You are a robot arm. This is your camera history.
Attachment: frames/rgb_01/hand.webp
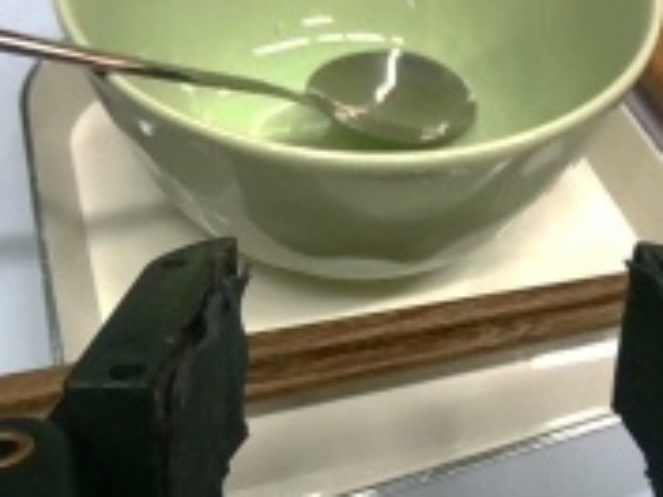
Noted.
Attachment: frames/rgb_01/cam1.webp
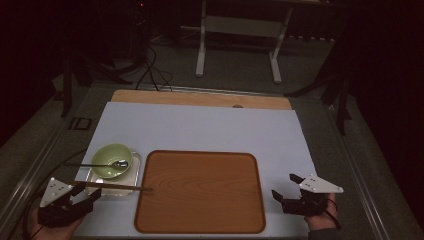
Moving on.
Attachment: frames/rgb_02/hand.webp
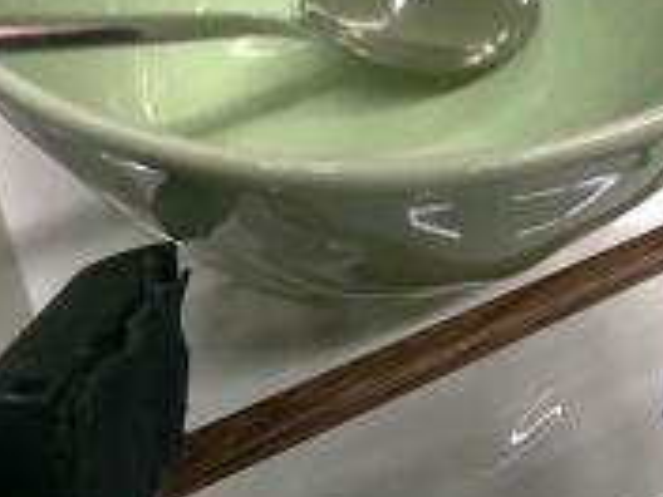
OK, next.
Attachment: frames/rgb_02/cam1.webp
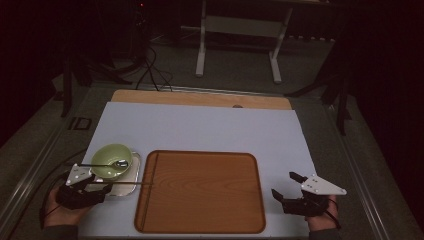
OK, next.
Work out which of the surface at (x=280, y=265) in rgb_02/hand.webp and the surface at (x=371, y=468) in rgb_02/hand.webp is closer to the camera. surface at (x=280, y=265) in rgb_02/hand.webp
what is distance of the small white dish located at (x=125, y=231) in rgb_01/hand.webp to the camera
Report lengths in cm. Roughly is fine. 20
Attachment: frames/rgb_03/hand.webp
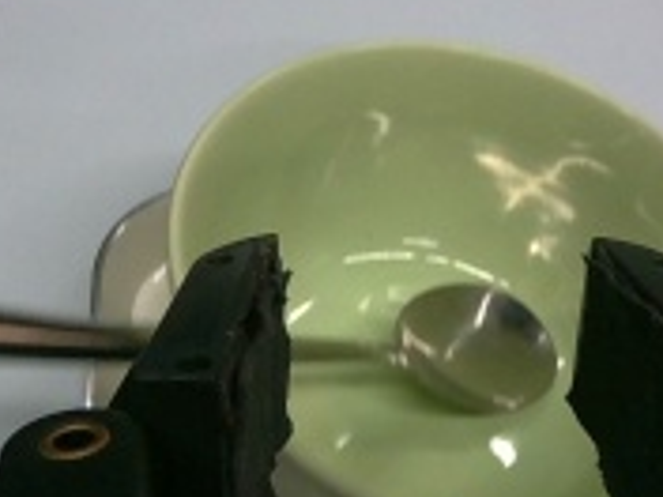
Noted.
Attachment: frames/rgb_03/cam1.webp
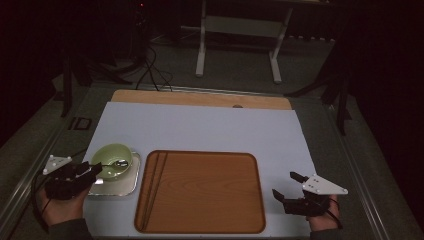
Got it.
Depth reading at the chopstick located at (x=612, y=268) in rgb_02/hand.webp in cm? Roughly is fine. 11
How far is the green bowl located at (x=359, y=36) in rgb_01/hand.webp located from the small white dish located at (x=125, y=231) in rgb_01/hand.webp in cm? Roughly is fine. 8
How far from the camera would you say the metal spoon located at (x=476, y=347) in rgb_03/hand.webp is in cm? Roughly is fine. 19
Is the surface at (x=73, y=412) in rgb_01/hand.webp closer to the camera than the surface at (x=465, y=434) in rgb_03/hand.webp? yep
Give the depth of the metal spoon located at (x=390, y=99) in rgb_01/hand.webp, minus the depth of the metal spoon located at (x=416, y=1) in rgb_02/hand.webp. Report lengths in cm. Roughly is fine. 6
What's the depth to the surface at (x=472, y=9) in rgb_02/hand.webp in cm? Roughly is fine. 14
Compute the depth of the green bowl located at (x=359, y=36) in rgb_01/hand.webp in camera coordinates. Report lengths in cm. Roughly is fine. 23
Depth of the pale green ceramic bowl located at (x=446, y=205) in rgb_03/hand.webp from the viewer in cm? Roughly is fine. 21
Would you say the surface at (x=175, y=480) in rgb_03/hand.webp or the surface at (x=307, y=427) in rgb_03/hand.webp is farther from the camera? surface at (x=307, y=427) in rgb_03/hand.webp
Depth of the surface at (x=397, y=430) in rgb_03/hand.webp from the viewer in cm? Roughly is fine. 19
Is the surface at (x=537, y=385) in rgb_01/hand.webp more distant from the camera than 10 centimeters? yep
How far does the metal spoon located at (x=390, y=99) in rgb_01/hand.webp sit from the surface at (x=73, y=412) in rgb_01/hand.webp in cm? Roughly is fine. 15
